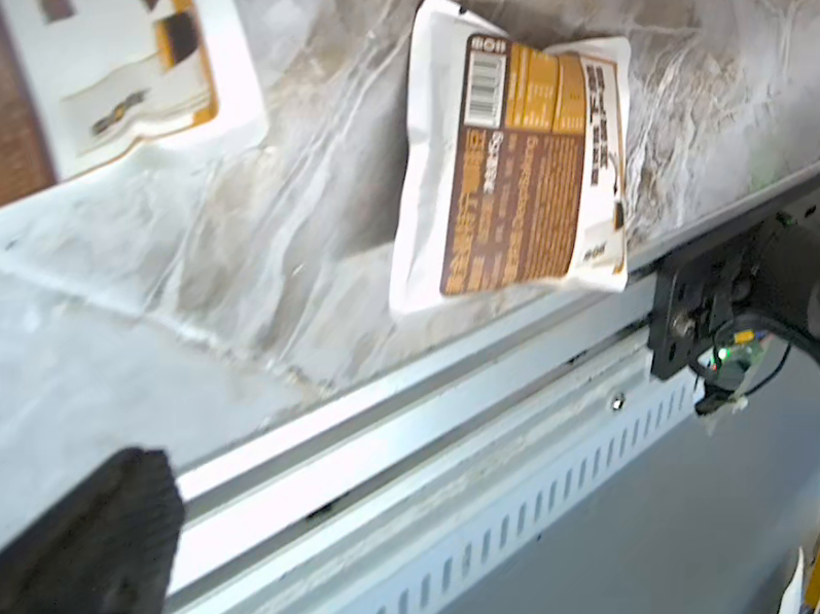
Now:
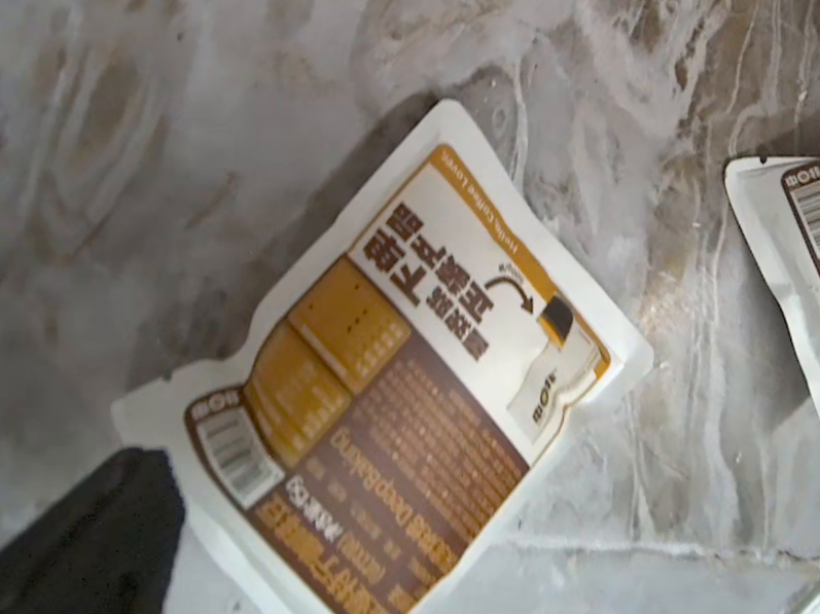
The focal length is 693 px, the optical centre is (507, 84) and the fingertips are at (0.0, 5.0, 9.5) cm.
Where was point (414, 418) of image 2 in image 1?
out of view
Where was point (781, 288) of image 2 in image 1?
[418, 133]
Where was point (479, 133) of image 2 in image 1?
out of view
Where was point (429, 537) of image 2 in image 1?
out of view
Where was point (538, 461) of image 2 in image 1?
[73, 180]
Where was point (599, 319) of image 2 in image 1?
[225, 66]
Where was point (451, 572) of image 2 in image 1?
out of view
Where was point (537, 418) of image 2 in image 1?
[97, 131]
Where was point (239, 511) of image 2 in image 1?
out of view
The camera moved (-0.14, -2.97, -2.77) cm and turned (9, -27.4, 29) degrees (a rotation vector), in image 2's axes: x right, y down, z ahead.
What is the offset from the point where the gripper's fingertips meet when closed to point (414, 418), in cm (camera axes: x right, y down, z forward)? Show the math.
In image 1: out of view, so can't triangulate
Estimated depth ≈ 17.6 cm
Right of the camera ≈ -2.4 cm
Down from the camera ≈ 7.9 cm
Offset = (right, down, depth) − fingertips = (-2.4, 7.9, 17.6) − (0.0, 5.0, 9.5) = (-2.4, 2.9, 8.1) cm
Between the fingers? no
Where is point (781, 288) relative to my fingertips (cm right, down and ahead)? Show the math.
In image 1: (418, 133)
Lens distortion: small, but non-square pixels can throw off triangulation
Estimated depth ≈ 22.5 cm
Right of the camera ≈ 8.9 cm
Down from the camera ≈ 6.2 cm
Offset = (right, down, depth) − fingertips = (8.9, 6.2, 22.5) − (0.0, 5.0, 9.5) = (8.9, 1.2, 13.0) cm
Between the fingers? no
